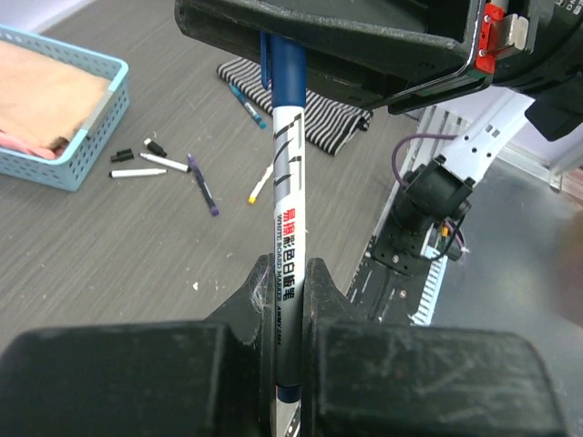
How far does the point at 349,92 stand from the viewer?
0.119 meters

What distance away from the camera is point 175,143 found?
1.933ft

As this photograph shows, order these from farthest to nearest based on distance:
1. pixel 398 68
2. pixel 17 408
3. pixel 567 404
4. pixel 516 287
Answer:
pixel 516 287
pixel 567 404
pixel 398 68
pixel 17 408

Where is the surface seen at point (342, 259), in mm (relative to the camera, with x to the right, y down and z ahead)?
(78, 61, 546)

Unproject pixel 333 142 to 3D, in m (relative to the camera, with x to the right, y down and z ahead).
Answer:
(0.075, -0.137, 0.633)

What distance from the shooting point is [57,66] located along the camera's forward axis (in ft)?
1.762

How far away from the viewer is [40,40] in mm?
537

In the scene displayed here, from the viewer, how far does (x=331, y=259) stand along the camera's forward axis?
54.2 centimetres

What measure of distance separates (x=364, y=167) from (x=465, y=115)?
287mm

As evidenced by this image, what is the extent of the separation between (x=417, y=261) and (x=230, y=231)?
0.296 m

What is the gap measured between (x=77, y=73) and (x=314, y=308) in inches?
24.06

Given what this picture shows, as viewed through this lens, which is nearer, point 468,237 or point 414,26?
point 414,26

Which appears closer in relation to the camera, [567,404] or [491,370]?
[491,370]

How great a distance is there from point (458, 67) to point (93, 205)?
20.90 inches

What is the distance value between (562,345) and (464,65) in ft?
2.055

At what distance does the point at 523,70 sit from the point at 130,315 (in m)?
0.466

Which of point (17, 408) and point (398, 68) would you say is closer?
point (17, 408)

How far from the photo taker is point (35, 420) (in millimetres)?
34

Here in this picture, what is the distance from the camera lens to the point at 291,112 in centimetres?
10.9

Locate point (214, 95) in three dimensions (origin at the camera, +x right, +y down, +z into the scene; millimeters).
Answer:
(-142, -230, 657)

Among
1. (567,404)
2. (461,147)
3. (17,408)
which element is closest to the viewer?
(17,408)

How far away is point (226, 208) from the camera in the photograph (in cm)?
55.0

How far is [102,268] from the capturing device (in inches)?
18.60
